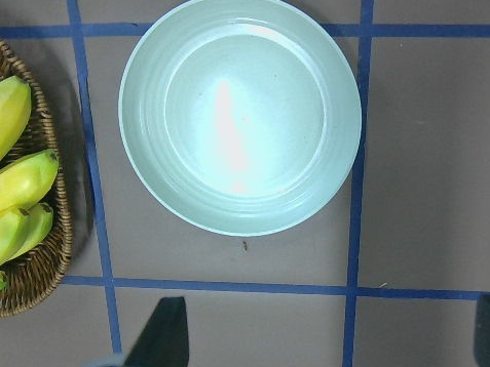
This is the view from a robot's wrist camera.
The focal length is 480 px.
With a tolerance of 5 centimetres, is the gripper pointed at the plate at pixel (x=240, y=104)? no
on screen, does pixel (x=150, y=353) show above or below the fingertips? In the camera image, pixel (x=150, y=353) is below the fingertips.
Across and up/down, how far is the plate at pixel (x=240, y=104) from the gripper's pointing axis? The gripper should go 6.3 centimetres left and 5.8 centimetres up.
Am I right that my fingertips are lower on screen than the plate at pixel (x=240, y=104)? Yes.
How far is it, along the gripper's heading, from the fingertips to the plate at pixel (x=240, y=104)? 25.9 centimetres from the fingertips.
